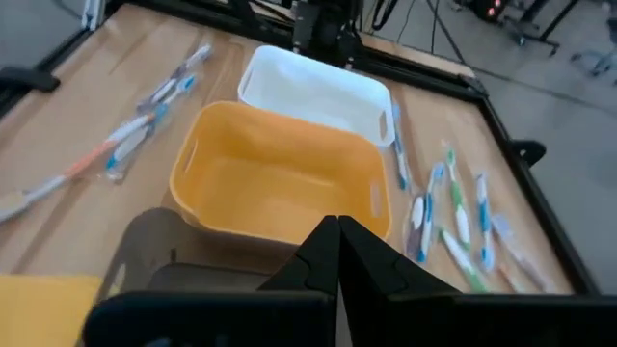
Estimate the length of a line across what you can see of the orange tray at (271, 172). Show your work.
True size ≈ 20.6 cm
Edges: (179, 154), (389, 209)
Size in the image = √((389 - 179)² + (209 - 154)²) = 217 px
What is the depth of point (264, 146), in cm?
37.1
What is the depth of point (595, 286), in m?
0.410
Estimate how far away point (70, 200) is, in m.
0.299
